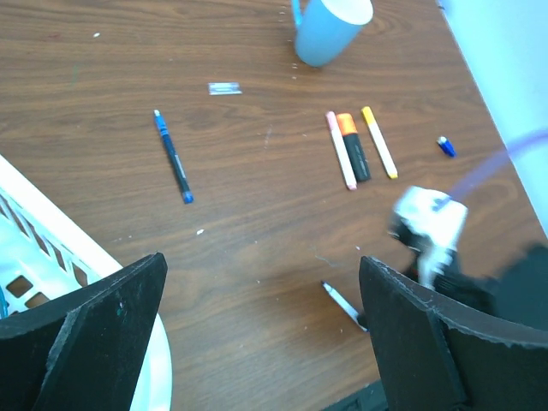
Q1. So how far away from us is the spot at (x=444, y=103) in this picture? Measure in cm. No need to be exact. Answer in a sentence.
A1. From the lens, the spot at (x=444, y=103) is about 64 centimetres away.

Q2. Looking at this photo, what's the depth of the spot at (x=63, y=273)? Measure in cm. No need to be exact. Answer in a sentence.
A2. The camera is separated from the spot at (x=63, y=273) by 30 centimetres.

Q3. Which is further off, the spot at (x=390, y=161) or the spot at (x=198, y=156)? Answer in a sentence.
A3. Ranking the spot at (x=390, y=161) and the spot at (x=198, y=156) by depth, the farther comes out as the spot at (x=390, y=161).

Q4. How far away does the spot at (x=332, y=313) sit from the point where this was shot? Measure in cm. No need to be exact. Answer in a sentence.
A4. Seen from the camera, the spot at (x=332, y=313) lies at a depth of 41 centimetres.

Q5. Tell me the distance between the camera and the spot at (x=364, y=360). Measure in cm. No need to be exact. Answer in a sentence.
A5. The camera is separated from the spot at (x=364, y=360) by 41 centimetres.

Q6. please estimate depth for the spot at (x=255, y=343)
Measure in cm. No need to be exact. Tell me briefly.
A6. The spot at (x=255, y=343) is at a depth of 36 centimetres.

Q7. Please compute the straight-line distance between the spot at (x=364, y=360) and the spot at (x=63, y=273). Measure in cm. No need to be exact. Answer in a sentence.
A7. The real-world distance between the spot at (x=364, y=360) and the spot at (x=63, y=273) is approximately 34 centimetres.

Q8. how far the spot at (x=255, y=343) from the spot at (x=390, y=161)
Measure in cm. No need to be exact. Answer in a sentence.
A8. The real-world distance between the spot at (x=255, y=343) and the spot at (x=390, y=161) is approximately 33 centimetres.

